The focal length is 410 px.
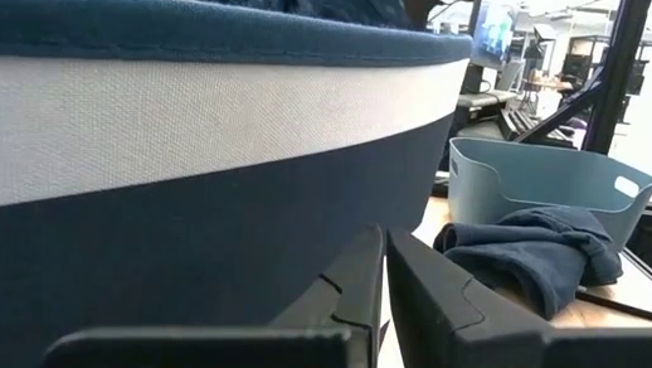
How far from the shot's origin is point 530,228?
1.599 ft

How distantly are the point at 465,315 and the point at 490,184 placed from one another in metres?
0.532

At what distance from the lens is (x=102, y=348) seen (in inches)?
1.45

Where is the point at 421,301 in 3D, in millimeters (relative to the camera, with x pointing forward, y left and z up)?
(75, -18, -22)

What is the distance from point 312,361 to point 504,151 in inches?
26.97

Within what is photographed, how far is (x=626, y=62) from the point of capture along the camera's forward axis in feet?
2.183

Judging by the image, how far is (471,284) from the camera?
0.072 meters

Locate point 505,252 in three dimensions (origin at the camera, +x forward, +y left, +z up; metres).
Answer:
(0.444, -0.199, -0.076)

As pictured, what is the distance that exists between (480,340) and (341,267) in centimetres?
3.3

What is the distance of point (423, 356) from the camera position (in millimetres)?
75

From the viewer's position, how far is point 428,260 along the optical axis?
0.272ft

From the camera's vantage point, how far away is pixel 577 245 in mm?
465

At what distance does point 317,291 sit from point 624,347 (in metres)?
0.046

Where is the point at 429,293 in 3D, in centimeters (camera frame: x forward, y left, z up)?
(7.0, -1.8, -1.9)

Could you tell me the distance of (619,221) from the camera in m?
0.512

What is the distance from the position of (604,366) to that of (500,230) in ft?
1.614

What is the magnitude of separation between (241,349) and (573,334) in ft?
0.095

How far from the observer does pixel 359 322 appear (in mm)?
60
